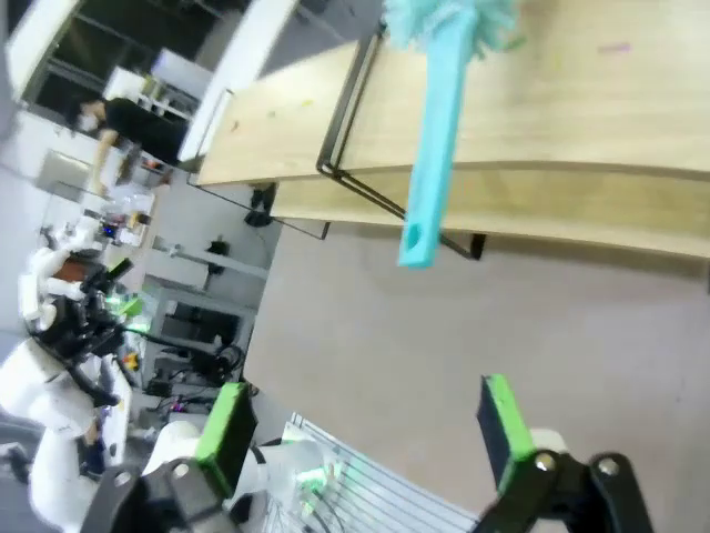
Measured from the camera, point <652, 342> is 43.3 cm away.
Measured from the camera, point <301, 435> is 103.0 cm away.
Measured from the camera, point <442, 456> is 61.2 cm away.
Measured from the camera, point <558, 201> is 42.4 cm away.
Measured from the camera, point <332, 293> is 88.4 cm away.
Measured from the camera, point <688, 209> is 31.2 cm away.
